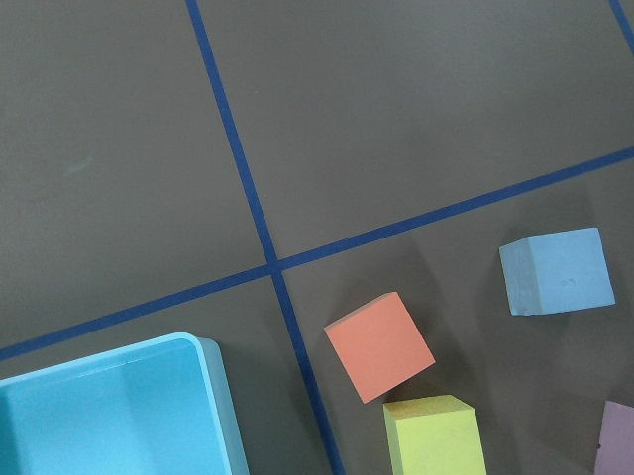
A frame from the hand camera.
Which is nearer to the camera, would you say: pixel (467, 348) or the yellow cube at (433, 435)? The yellow cube at (433, 435) is nearer the lens.
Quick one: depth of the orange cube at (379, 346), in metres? Depth: 0.344 metres.
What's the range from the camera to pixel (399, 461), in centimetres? The camera is 34.3 centimetres from pixel (399, 461).
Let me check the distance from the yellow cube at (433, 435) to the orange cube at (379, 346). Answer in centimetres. Estimated: 7.3 centimetres.
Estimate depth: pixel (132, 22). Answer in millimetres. I'd estimate 438 millimetres.
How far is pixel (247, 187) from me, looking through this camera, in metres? Roughly 0.418 metres.
